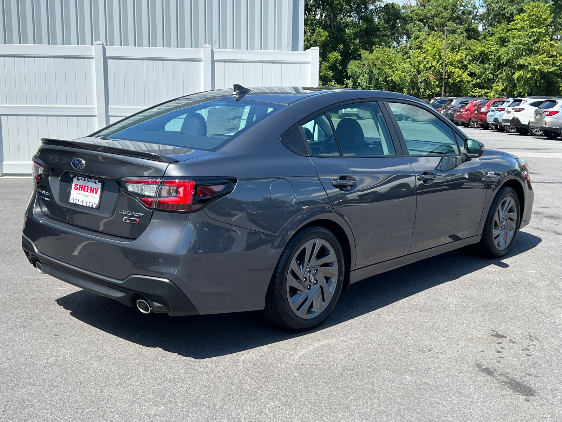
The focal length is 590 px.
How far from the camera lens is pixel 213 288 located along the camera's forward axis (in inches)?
133

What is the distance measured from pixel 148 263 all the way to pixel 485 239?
3.61 meters

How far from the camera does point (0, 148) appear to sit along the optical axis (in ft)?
33.7

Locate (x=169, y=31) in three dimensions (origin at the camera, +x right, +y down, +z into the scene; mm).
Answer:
(-2462, -3964, 13141)

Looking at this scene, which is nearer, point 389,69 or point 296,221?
point 296,221

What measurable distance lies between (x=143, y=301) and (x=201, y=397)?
65 centimetres

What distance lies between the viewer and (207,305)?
11.1 feet

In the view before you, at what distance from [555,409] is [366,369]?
1.00m

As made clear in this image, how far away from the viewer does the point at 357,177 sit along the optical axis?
411 centimetres

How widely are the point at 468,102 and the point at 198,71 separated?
24.6m

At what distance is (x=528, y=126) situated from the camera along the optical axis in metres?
24.0

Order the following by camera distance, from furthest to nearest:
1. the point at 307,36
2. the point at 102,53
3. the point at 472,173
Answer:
the point at 307,36 → the point at 102,53 → the point at 472,173

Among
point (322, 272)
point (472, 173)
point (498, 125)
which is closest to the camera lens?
point (322, 272)

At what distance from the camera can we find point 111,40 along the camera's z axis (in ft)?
42.6

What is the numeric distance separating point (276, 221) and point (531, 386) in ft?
5.59

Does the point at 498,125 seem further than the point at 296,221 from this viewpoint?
Yes

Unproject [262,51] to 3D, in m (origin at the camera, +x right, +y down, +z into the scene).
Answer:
(-0.33, -2.90, 10.82)

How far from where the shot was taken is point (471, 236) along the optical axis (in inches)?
213

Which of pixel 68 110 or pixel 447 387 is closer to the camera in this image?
pixel 447 387

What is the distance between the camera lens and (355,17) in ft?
180

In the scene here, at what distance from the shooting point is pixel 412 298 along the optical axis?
15.4 feet

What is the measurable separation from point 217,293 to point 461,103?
31958 millimetres

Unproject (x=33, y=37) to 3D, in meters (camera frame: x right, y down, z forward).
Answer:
(-5.32, -3.72, 12.74)
